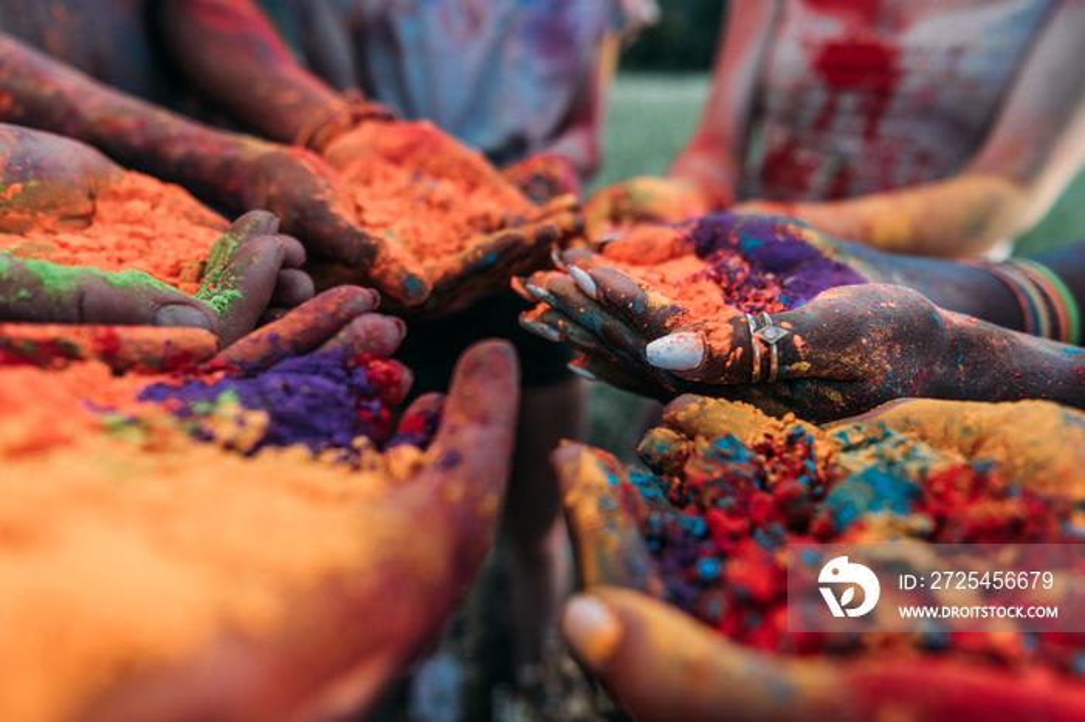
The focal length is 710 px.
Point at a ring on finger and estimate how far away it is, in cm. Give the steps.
Position in the image: (769, 338)
Edges: (764, 313), (769, 381)
Apparent size = √((769 - 764)² + (381 - 313)²) = 68 px
True size ≈ 2.0 cm
Depth = focal length × true size / apparent size = 710 × 2.0 / 68 = 20.9 cm
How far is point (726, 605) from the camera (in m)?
0.166
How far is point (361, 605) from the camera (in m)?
0.146
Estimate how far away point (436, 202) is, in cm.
30.9
